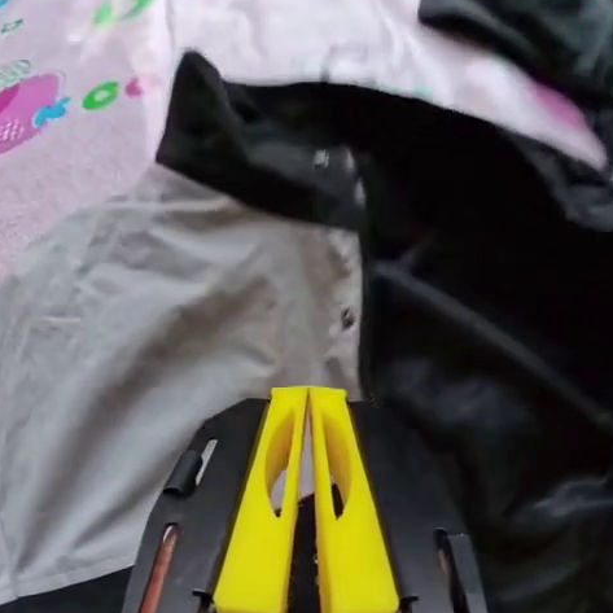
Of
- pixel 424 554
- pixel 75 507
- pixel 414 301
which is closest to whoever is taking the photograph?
pixel 424 554

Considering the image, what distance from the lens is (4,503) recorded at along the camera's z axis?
0.150 metres

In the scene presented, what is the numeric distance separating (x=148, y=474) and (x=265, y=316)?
113 mm

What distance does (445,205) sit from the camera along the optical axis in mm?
291

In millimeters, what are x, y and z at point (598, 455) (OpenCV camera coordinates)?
(231, 100, 215)

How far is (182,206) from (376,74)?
285 mm

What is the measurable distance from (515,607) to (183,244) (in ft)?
1.123

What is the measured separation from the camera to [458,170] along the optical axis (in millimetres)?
281

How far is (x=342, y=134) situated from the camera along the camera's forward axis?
0.967 ft

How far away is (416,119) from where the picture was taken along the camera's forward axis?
286 millimetres

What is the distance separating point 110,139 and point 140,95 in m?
0.062

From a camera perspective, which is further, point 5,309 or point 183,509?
point 5,309

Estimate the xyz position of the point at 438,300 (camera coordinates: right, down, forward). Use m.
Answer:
(0.093, -0.007, 0.251)

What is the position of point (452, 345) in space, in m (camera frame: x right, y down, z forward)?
(0.101, 0.023, 0.241)

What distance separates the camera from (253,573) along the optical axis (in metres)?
0.056

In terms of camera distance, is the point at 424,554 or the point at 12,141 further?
the point at 12,141

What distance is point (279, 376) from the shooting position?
216 millimetres

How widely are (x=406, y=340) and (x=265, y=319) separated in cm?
9.5

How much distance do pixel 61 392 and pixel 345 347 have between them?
0.173 metres

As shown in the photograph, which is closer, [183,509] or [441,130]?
[183,509]

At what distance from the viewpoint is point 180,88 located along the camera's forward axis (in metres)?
0.221

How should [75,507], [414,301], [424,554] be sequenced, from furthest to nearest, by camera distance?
[414,301] → [75,507] → [424,554]

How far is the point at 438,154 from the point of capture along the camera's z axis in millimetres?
284
